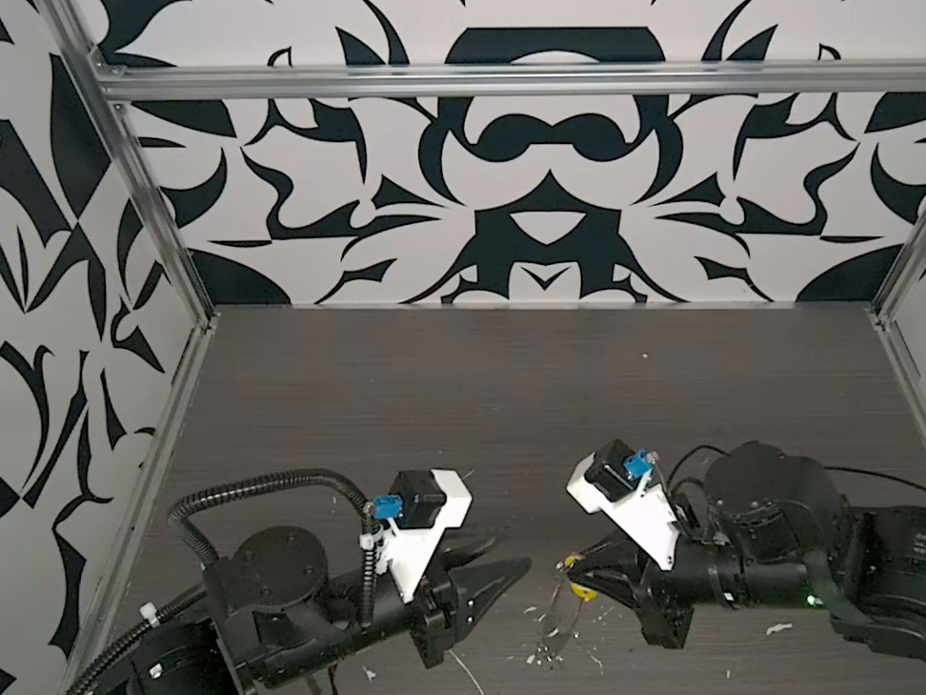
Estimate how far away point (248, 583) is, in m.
0.43
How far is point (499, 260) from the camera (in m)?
1.21
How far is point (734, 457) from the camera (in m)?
0.45
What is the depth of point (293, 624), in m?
0.44
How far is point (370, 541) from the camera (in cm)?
46.5
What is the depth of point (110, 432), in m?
1.01
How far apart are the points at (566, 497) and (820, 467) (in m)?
0.17
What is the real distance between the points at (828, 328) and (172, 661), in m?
1.10
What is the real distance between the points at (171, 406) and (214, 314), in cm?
18.3
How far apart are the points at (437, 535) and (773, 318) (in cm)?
94.7
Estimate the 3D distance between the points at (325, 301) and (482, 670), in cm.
70.0
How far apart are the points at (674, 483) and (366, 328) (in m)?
0.82
